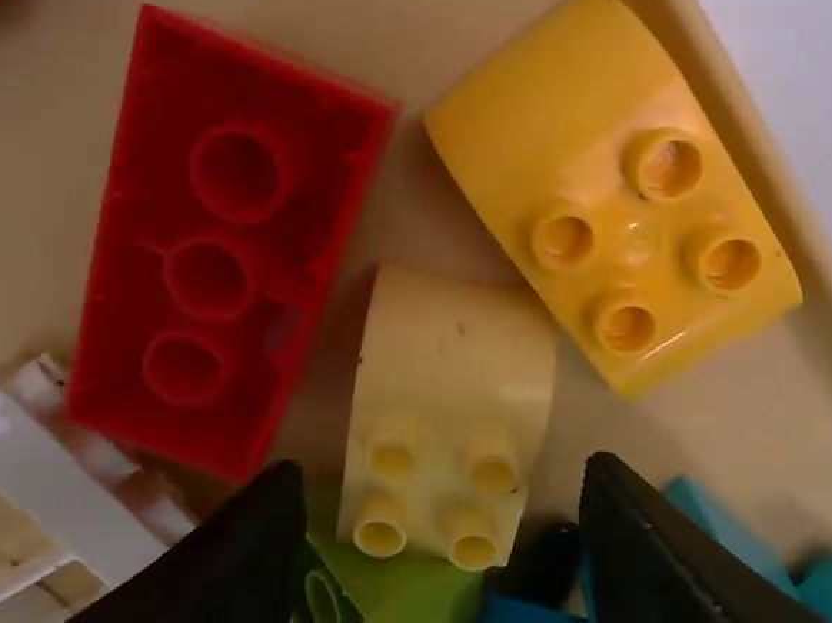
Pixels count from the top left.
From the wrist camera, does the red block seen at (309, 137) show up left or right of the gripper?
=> Left.
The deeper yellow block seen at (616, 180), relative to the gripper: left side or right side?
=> Right.
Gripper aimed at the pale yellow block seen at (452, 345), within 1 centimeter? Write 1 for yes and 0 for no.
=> 0
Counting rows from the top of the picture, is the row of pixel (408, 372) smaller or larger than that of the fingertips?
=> Smaller.
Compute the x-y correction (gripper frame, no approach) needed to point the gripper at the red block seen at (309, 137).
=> 1.9 centimeters left; 5.7 centimeters up.
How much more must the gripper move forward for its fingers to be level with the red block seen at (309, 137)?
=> 0.8 centimeters.
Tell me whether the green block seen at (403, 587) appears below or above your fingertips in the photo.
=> Below.
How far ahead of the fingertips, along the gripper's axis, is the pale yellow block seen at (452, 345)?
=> 0.8 centimeters.
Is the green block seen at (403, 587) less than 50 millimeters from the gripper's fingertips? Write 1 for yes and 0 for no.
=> 1
